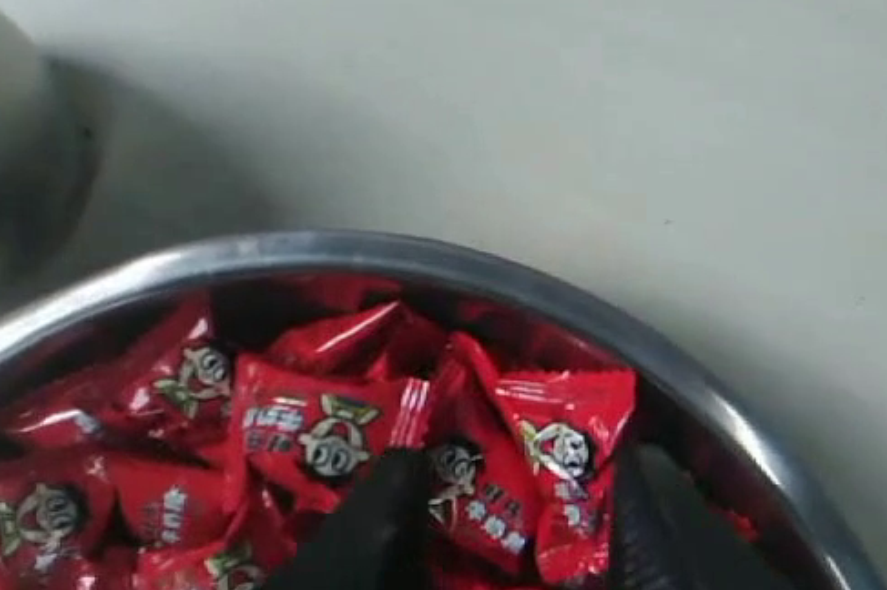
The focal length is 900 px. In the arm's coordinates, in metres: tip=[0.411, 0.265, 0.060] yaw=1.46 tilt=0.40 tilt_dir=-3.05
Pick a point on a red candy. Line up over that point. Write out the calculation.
Red candy: at (308, 432)
Spot straight below the gripper: (540, 447)
Error right in the picture ≈ -0.043 m
Error up in the picture ≈ 0.003 m
Picture right, in the arm's axes = (cos(yaw), sin(yaw)) = (cos(1.46), sin(1.46)) = (0.111, 0.994)
Picture up, in the arm's axes = (-sin(yaw), cos(yaw)) = (-0.994, 0.111)
Move = error right × picture right + error up × picture up = -0.043 × (0.111, 0.994) + 0.003 × (-0.994, 0.111) = (-0.008, -0.042) m
Target = tip + move = (0.411, 0.265) + (-0.008, -0.042) = (0.403, 0.223) m
Distance to move = √((-0.008)² + (-0.042)²) = 0.043 m
Lined up before the move (within 0.02 m)? 0.043 ≥ 0.02, so no
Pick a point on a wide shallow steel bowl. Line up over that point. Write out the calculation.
Wide shallow steel bowl: at (512, 305)
Spot straight below the gripper: (540, 447)
Error right in the picture ≈ -0.006 m
Error up in the picture ≈ 0.027 m
Picture right, in the arm's axes = (cos(yaw), sin(yaw)) = (cos(1.46), sin(1.46)) = (0.111, 0.994)
Picture up, in the arm's axes = (-sin(yaw), cos(yaw)) = (-0.994, 0.111)
Move = error right × picture right + error up × picture up = -0.006 × (0.111, 0.994) + 0.027 × (-0.994, 0.111) = (-0.028, -0.003) m
Target = tip + move = (0.411, 0.265) + (-0.028, -0.003) = (0.383, 0.262) m
Distance to move = √((-0.028)² + (-0.003)²) = 0.028 m
Lined up before the move (within 0.02 m)? 0.028 ≥ 0.02, so no
